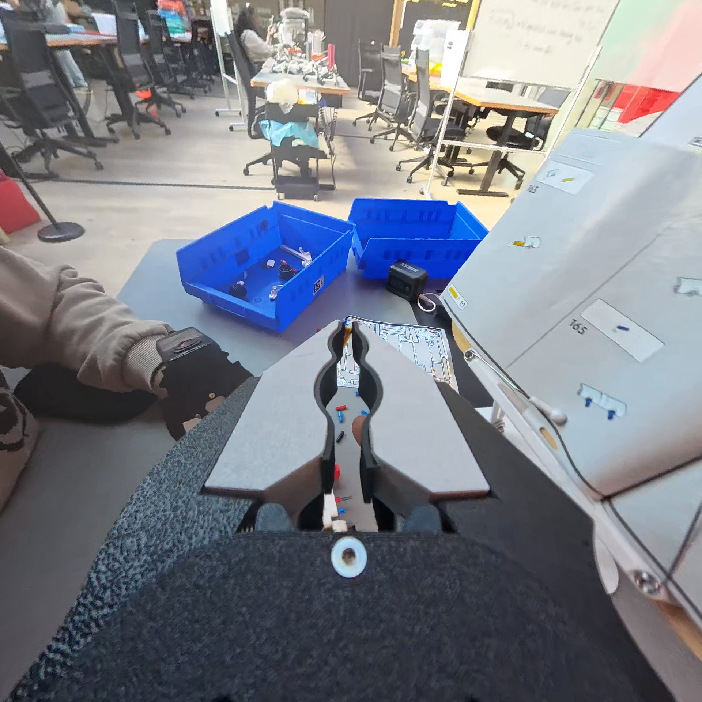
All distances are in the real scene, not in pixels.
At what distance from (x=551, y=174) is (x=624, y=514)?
0.277 metres

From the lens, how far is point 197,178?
284.5 cm

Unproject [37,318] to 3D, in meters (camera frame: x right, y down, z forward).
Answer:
(-0.401, -0.041, 0.377)

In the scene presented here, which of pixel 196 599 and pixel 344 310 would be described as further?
pixel 344 310

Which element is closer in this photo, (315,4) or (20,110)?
(20,110)

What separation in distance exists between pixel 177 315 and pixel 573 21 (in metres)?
3.209

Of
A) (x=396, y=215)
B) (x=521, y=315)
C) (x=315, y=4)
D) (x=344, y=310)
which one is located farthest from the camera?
(x=315, y=4)

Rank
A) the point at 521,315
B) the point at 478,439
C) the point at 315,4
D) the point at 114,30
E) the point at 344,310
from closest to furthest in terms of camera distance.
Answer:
the point at 478,439
the point at 521,315
the point at 344,310
the point at 114,30
the point at 315,4

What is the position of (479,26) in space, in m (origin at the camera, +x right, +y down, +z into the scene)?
(0.896, -2.266, 2.059)

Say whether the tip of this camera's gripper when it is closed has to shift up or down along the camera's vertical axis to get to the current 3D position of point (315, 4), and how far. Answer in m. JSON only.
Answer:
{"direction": "up", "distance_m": 5.519}

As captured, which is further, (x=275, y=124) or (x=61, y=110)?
(x=61, y=110)

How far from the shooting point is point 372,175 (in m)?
3.305

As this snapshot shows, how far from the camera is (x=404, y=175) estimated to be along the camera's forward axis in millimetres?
3358

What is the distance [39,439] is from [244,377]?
278mm

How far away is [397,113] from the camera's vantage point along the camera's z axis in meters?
3.807

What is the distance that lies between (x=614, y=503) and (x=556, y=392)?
0.261 ft

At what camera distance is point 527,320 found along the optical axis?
0.262 meters

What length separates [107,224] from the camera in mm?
2114

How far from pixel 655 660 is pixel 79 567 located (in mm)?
555

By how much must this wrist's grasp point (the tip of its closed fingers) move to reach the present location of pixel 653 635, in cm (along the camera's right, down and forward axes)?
(29.4, 29.0, 13.3)

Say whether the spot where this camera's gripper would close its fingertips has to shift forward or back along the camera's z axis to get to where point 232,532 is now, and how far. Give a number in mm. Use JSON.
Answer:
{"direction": "back", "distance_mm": 97}

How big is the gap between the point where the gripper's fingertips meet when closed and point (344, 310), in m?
0.443

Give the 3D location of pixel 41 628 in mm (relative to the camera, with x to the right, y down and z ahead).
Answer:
(-272, 243, 258)

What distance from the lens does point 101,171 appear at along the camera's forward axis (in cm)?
277.4

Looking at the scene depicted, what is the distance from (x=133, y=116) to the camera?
3.527 metres

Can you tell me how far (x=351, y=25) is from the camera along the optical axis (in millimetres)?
4851

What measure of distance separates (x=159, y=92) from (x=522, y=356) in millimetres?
6791
